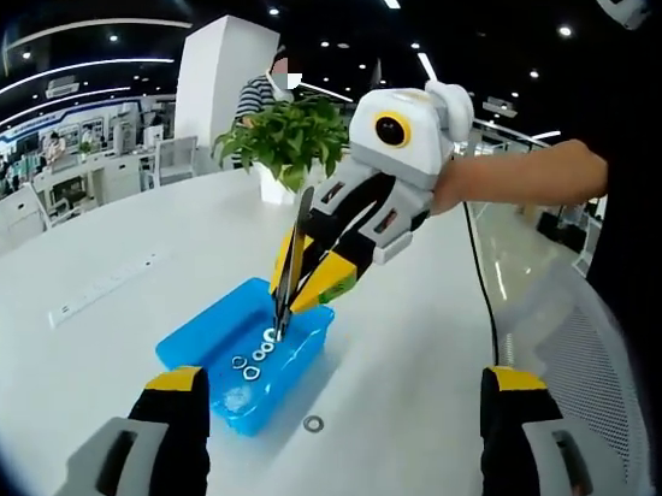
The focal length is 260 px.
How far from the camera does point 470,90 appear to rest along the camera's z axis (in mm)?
3994

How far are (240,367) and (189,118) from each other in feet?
11.706

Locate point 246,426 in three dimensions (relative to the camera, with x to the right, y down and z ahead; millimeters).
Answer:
(-72, 145, 163)

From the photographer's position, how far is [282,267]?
0.542ft

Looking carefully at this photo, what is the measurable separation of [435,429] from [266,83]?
1758mm

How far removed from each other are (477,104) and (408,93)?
6110mm

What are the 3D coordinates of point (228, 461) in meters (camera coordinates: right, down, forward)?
(-0.093, 0.182, 0.148)

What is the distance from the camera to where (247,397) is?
8.39 inches

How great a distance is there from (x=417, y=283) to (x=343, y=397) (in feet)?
0.898

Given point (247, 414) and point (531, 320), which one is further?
point (531, 320)

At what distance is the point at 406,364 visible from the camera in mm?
276

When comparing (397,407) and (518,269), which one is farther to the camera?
(518,269)

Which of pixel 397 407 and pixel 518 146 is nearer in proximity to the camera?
pixel 397 407

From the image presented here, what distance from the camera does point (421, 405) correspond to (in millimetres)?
222

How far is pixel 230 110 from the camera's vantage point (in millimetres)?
2724

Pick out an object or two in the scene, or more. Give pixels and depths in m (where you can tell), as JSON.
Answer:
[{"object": "ring", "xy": [312, 423]}, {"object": "container", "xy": [211, 335], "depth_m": 0.258}]

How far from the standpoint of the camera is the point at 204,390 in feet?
0.280

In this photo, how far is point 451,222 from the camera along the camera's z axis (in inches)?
32.58
